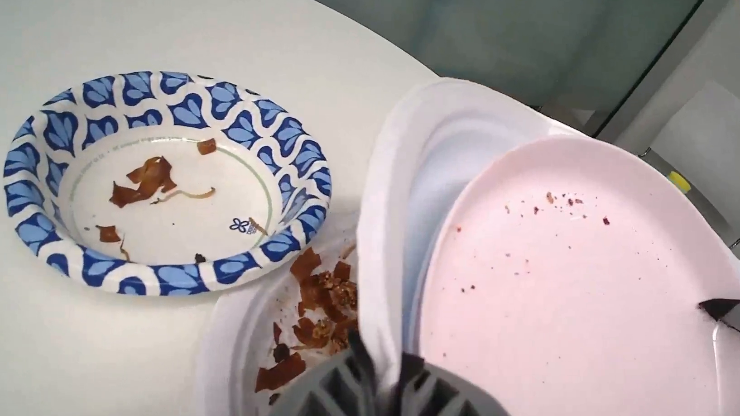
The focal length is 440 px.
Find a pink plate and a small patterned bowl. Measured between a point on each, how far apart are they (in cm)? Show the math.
Pink plate: at (561, 299), depth ≈ 16.9 cm
Small patterned bowl: at (239, 202), depth ≈ 29.4 cm
Offset across the image ≈ 17.8 cm
Depth offset = 29.4 - 16.9 = 12.5 cm
Total distance = sqrt(offset across the image^2 + depth offset^2) = sqrt(17.8^2 + 12.5^2) = 21.8 cm
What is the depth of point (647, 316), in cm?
18.4
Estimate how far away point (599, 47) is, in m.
1.30
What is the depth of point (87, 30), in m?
0.35
